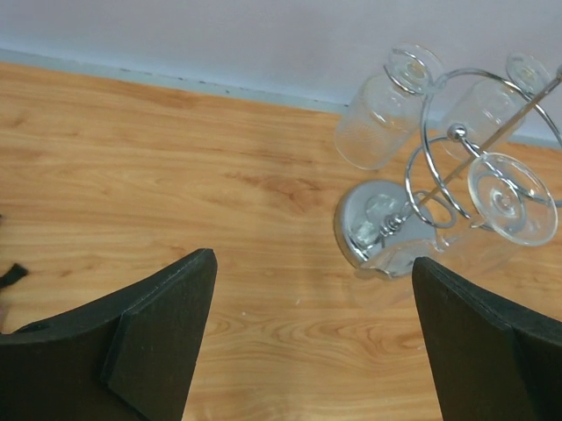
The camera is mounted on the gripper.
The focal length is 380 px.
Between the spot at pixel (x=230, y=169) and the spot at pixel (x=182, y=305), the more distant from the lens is the spot at pixel (x=230, y=169).
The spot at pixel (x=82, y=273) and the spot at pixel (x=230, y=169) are 20.6 cm apart.
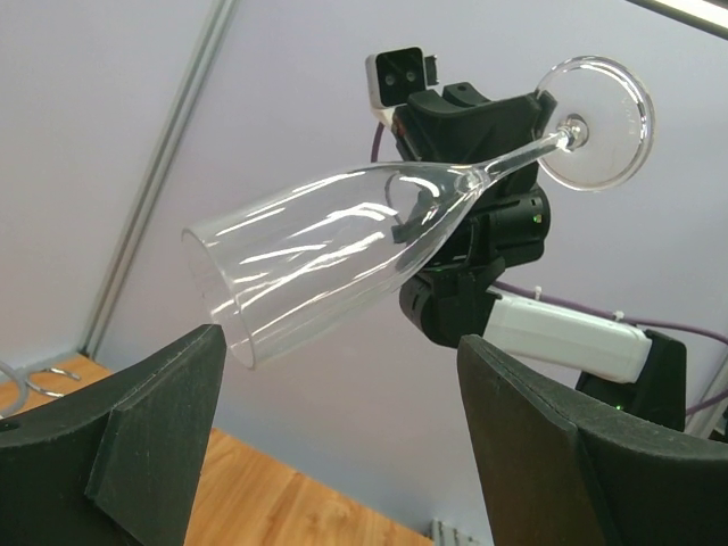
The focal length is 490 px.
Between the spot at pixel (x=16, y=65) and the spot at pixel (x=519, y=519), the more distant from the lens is the spot at pixel (x=16, y=65).
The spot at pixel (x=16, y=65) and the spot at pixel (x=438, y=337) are 56.0 cm apart.
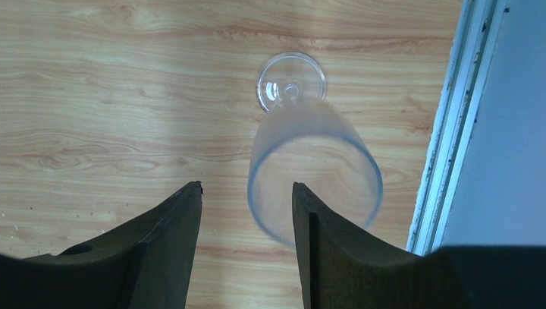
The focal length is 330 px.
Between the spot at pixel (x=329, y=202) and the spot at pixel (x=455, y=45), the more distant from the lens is the spot at pixel (x=329, y=202).
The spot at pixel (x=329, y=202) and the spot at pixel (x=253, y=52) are 18.3 cm apart.
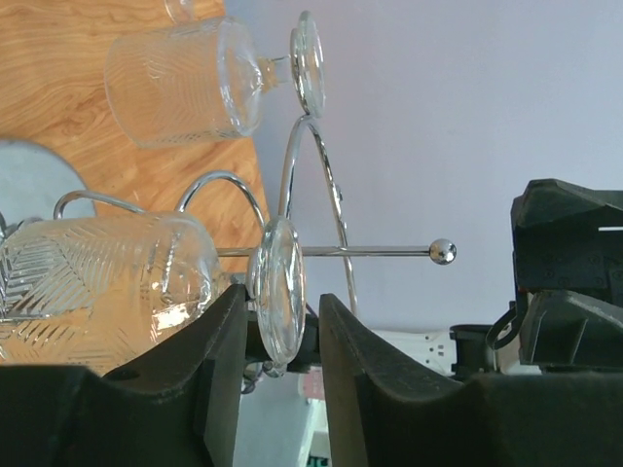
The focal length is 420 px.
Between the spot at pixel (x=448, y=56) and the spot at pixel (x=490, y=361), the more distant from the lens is the spot at pixel (x=448, y=56).
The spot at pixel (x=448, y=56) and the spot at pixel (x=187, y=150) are 45.7 cm apart.
